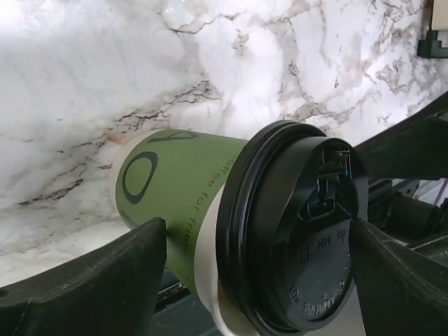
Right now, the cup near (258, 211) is 24 millimetres from the gripper tips.
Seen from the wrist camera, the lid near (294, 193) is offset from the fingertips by 14 millimetres right.
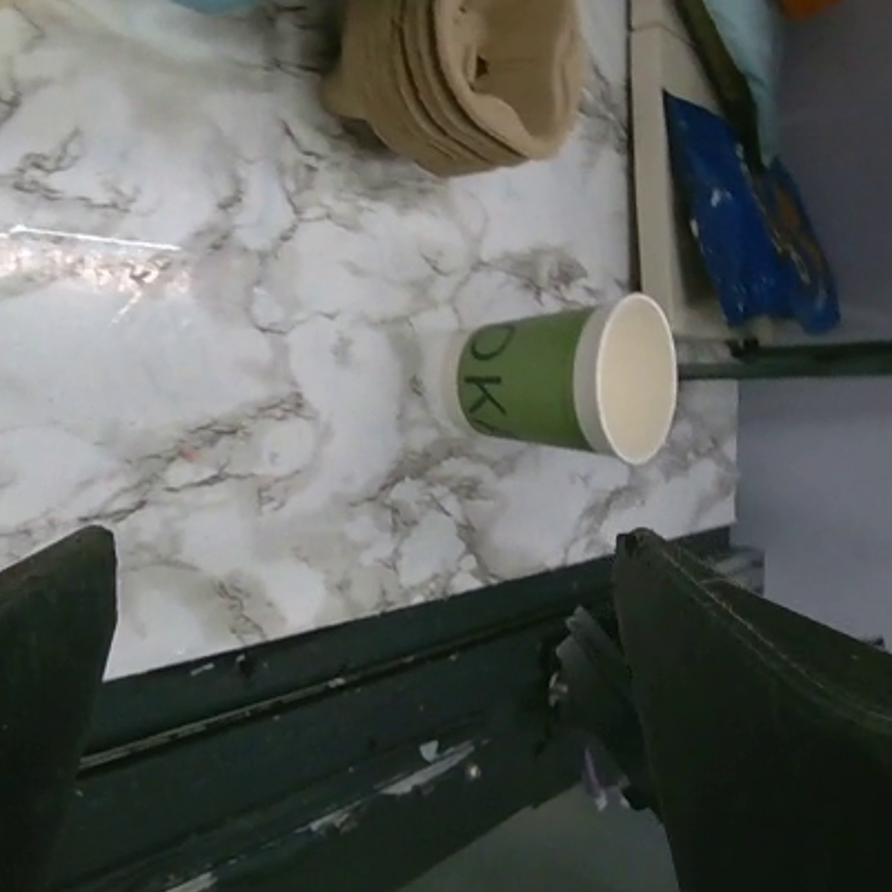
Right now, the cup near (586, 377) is 298 millimetres from the gripper tips.
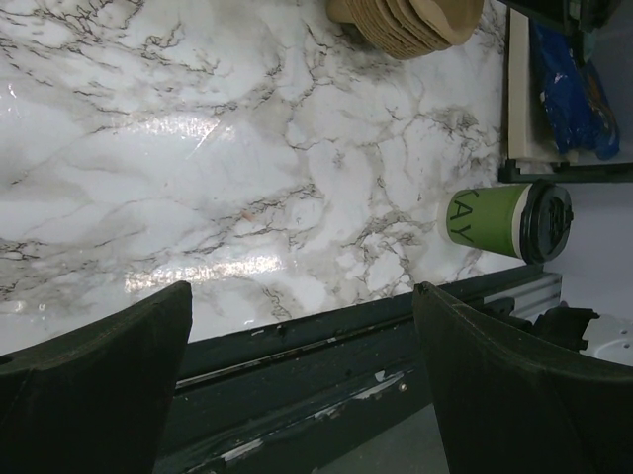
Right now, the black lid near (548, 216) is 342 millimetres from the gripper tips.
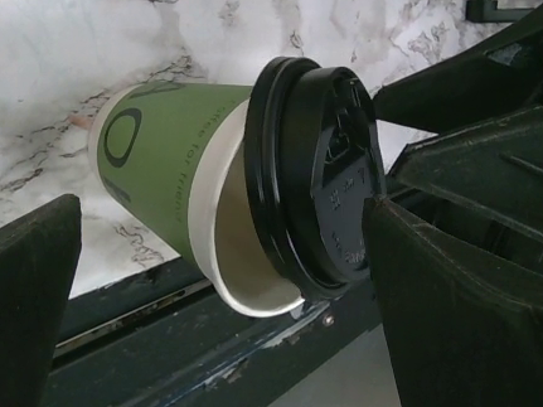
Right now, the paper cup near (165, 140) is 44 millimetres from the gripper tips.
